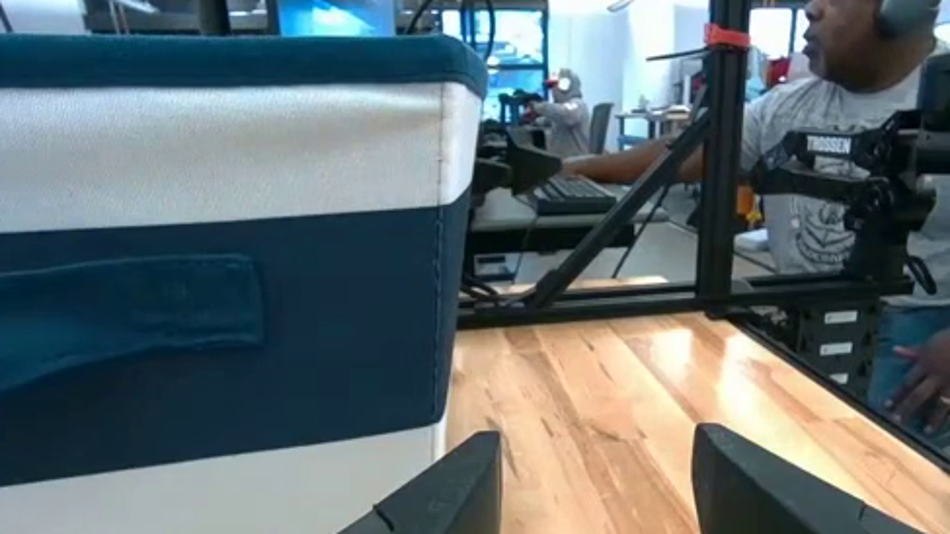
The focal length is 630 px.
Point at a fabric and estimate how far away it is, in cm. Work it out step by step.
Location: (14, 326)
Opposite edges: (74, 265), (88, 363)
Apparent size = √((88 - 74)² + (363 - 265)²) = 99 px
True size ≈ 2.4 cm
Depth = focal length · true size / apparent size = 630 · 2.4 / 99 = 15.3 cm
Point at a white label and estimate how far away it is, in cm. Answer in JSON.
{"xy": [837, 316], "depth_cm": 81.8}
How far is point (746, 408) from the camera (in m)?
0.521
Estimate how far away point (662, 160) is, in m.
0.733
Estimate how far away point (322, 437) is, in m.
0.176
